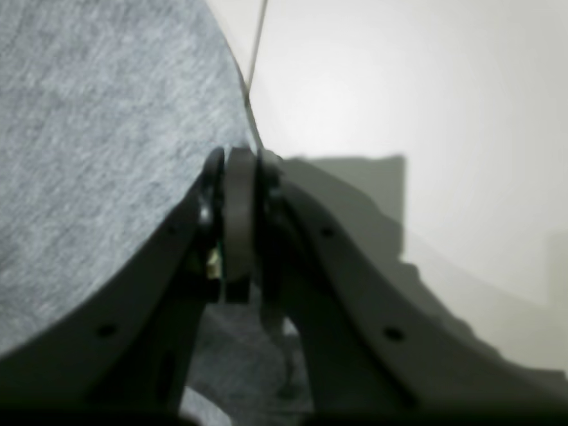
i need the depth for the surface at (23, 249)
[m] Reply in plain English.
The surface at (23, 249) lies at roughly 0.139 metres from the camera.
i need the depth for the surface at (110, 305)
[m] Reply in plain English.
The surface at (110, 305) lies at roughly 0.058 metres from the camera.
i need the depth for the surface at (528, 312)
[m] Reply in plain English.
The surface at (528, 312) lies at roughly 0.123 metres from the camera.
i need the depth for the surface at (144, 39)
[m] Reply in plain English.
The surface at (144, 39) lies at roughly 0.119 metres from the camera.
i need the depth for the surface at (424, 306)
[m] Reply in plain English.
The surface at (424, 306) lies at roughly 0.126 metres from the camera.
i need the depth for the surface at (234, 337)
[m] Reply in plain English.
The surface at (234, 337) lies at roughly 0.123 metres from the camera.
